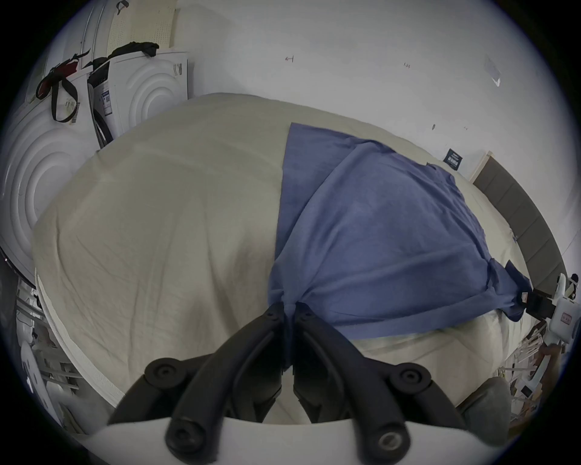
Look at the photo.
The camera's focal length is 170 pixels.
- the depth at the surface at (173, 202)? I need it in cm.
= 19.0
- Tell me how far it is between the surface at (382, 262) and the surface at (336, 285). I need it in cm.
= 7.1
- Depth reading at the surface at (329, 176)? I need it in cm.
= 25.3
- How far is the surface at (200, 118) from where the picture was taken? I need it in cm.
= 40.5
